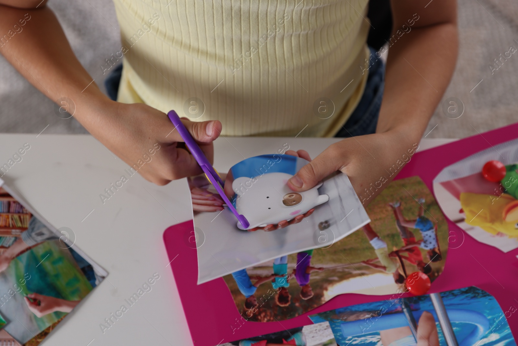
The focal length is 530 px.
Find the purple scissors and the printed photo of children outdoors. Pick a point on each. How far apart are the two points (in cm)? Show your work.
Purple scissors: pixel (204, 164), depth: about 38.7 cm
Printed photo of children outdoors: pixel (351, 259), depth: about 42.2 cm
Gap across the image: about 13.5 cm
Depth gap = 42.2 - 38.7 = 3.5 cm
Straight-line distance = sqrt(gap across the image^2 + depth gap^2) = sqrt(13.5^2 + 3.5^2) = 13.9 cm
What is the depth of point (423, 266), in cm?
42.2
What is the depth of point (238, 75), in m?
0.43
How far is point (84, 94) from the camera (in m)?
0.42
